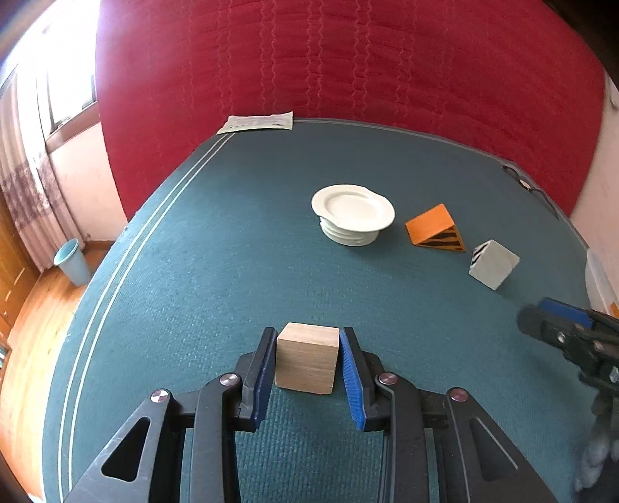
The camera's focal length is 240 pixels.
Q1. Which lies at the greater depth: the white striped wedge at pixel (493,263) or the plain wooden block at pixel (308,360)?
A1. The white striped wedge

Q2. what depth is the orange striped wedge at pixel (433,230) at
Roughly is fine.
A2. 179 mm

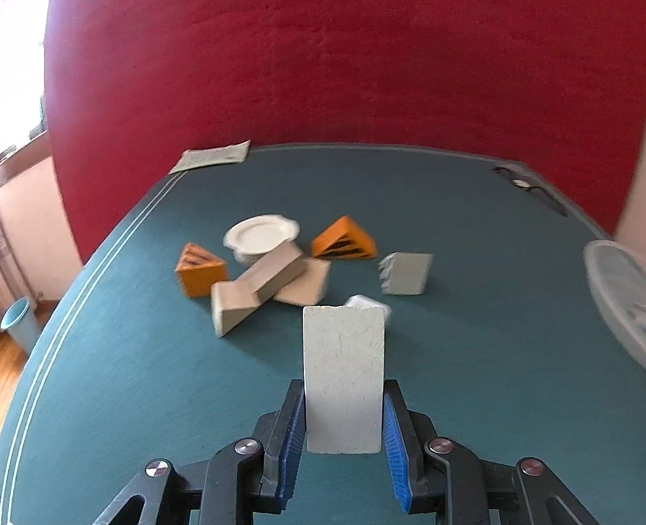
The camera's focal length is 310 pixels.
Q3. Which lies at the greater depth: the spot at (293,336) or the pale rectangular block at pixel (344,377)?
A3. The spot at (293,336)

Q4. what depth is the spot at (504,140) at
Roughly is fine.
A4. 582 mm

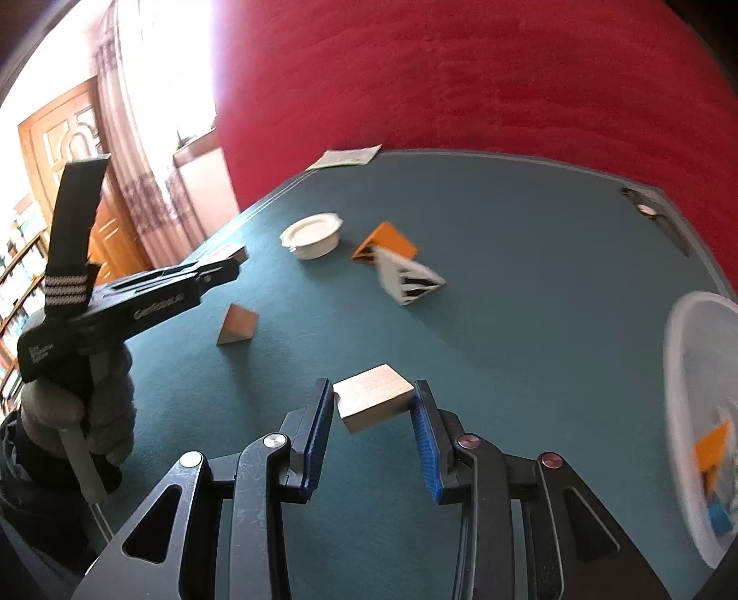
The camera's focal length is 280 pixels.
Q5. Which lies at the greater depth: the pale wooden block at pixel (375,397) or the paper sheet at pixel (348,157)?
A5. The paper sheet

Q6. what depth is the small wooden wedge at pixel (238,325) at
Roughly is fine.
A6. 219 mm

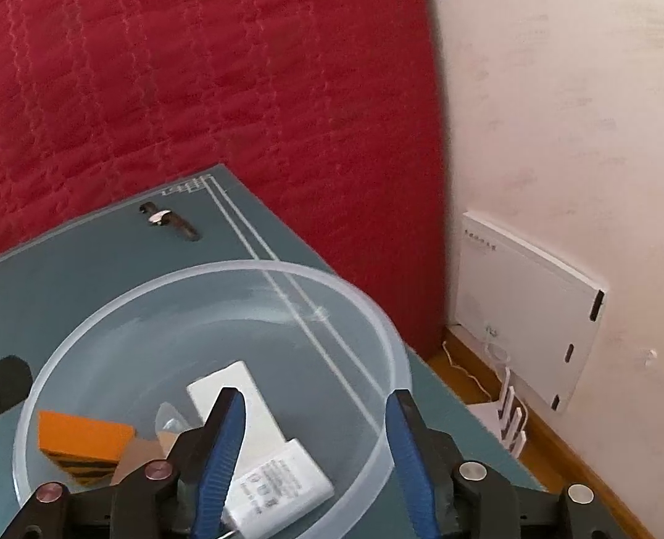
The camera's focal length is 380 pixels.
Q7. Which lies at the greater depth: the spot at (559,337) or the wristwatch at pixel (167,219)?
A7. The spot at (559,337)

Q8. what depth is the white charger at pixel (278,488) at
Roughly is fine.
A8. 135 mm

